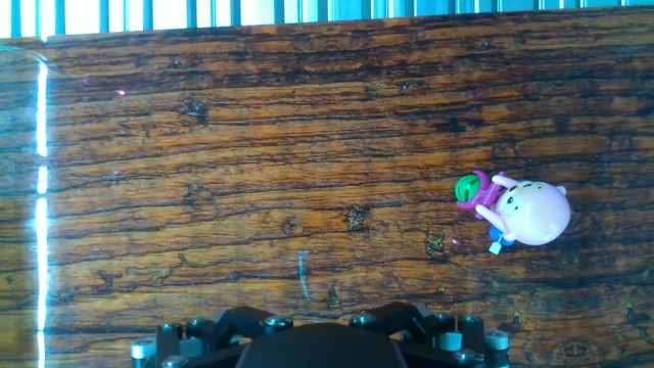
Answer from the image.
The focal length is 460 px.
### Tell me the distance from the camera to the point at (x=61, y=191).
16.6 inches

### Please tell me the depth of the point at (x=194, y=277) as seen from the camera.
16.7 inches

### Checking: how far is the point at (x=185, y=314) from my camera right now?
16.6 inches

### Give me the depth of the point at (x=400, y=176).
16.9 inches

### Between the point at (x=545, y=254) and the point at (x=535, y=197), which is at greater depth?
The point at (x=545, y=254)

